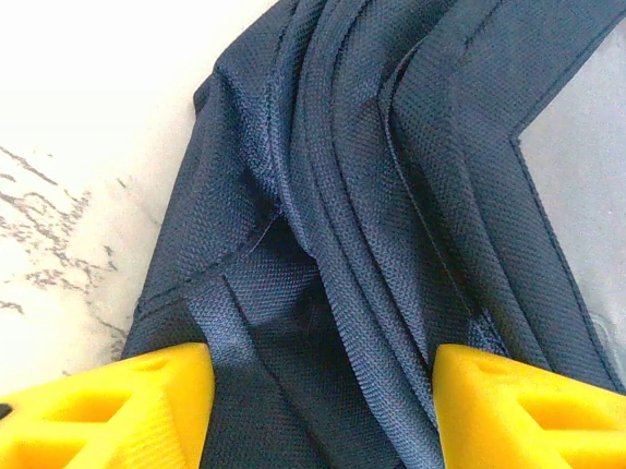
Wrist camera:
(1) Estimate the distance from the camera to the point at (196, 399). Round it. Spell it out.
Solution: nine centimetres
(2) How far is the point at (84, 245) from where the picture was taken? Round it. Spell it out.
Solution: nine centimetres
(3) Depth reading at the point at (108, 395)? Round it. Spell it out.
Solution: seven centimetres
